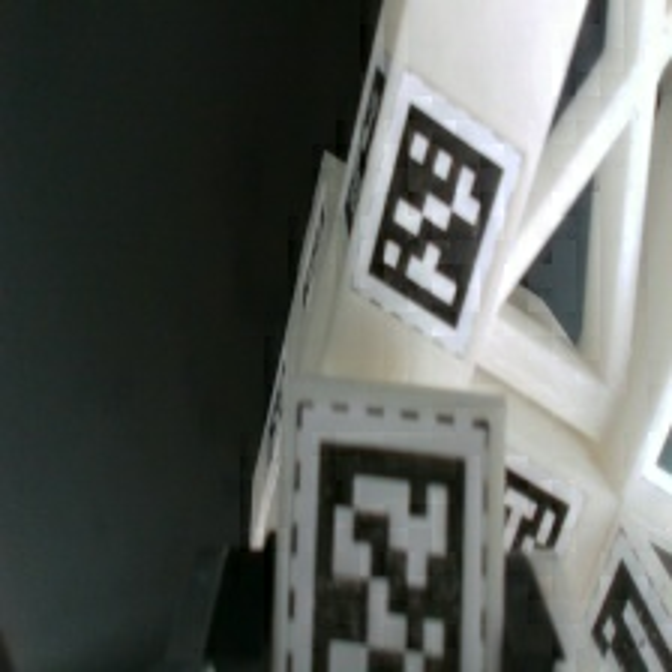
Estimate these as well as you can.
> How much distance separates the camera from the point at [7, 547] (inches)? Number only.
9.1
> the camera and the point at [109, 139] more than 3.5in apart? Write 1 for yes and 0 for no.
1
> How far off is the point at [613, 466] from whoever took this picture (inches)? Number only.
4.6
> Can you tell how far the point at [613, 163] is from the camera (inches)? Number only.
4.4
